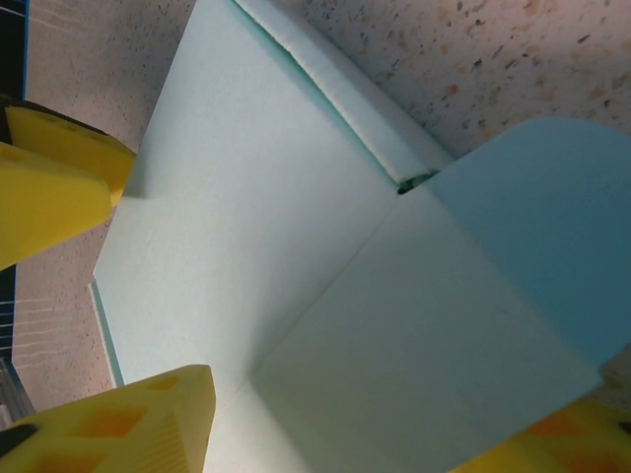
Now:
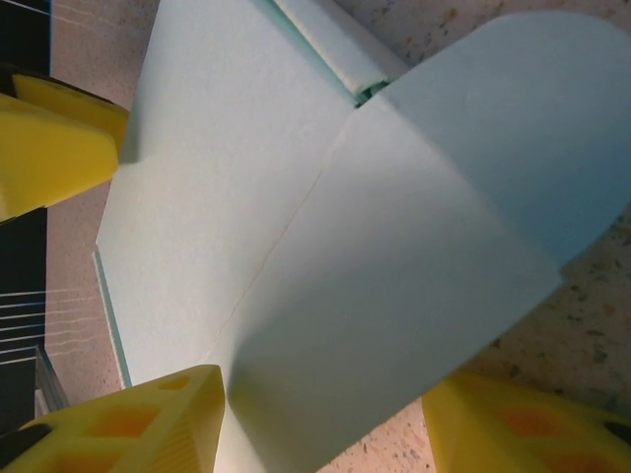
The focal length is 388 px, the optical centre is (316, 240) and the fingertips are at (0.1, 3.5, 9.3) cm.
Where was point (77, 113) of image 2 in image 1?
[71, 149]
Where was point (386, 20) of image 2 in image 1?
[391, 85]
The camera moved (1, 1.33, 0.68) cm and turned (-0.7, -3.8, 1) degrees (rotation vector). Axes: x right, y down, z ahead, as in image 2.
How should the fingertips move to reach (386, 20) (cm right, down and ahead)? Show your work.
Match in image 1: (391, 85)
Lens distortion: small
Corrected for the turn = (391, 85) rotated by (0.7, 3.8, -1) degrees = (416, 76)
Parallax in y = 76 - 20 = 56 px
Pixels from centre = 76 - 240 = -164 px
Depth = (focal length × move down - pixels from centre × move ahead) / parallax = (388 × 1.33 - (-164) × 0.68) / 56 = (516.04 - (-111.52)) / 56 = 627.56 / 56 = 11.2 cm
Right of the camera = (x - centre x) × depth / focal length = (386 - 316) × 11.2 / 388 = 2.0 cm
Down from the camera = (y - centre y) × depth / focal length = (20 - 240) × 11.2 / 388 = -6.4 cm
From the fingertips = (right, down, depth) - fingertips = (2.0, -6.4, 11.2) - (0.1, 3.5, 9.3) = (1.9, -9.9, 1.9) cm
Would the fingertips close on that exact spot? no
